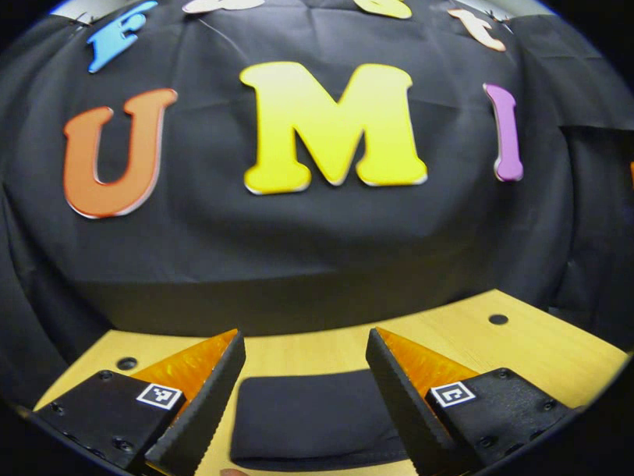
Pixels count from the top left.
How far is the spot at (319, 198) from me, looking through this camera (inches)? 17.0 in
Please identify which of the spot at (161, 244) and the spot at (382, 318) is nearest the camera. the spot at (161, 244)
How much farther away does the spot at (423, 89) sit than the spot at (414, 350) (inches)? 12.4 in
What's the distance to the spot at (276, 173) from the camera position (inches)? 16.0 in
